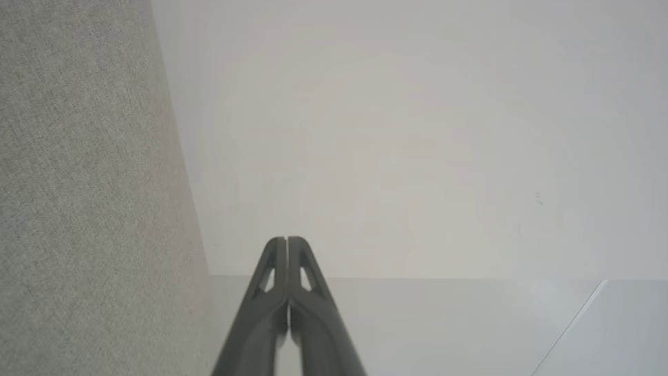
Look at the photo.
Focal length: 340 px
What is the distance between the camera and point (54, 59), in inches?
approx. 6.1 inches
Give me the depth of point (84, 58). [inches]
approx. 7.1 inches
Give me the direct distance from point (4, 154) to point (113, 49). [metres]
approx. 0.120 metres
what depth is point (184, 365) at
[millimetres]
approx. 359 millimetres
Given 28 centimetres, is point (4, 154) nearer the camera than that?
yes
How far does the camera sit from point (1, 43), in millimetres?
approx. 124 millimetres
